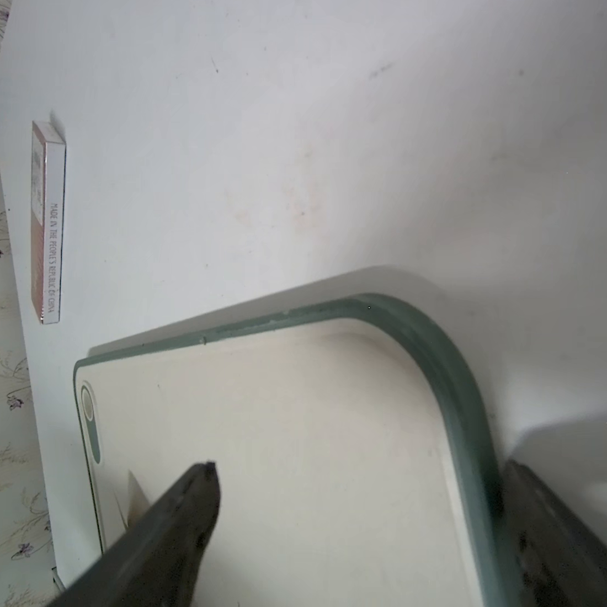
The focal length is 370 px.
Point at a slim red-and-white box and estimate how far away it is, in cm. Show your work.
Location: (47, 143)
Edge pixels: (48, 122), (48, 323)
Size in the image = 323 − 122 = 201 px
Physical size ≈ 19.0 cm
Depth = focal length × physical size / size in the image = 370 × 19.0 / 201 = 35.0 cm
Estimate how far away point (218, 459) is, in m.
0.184
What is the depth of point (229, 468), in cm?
17.8
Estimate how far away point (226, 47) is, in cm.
15.7
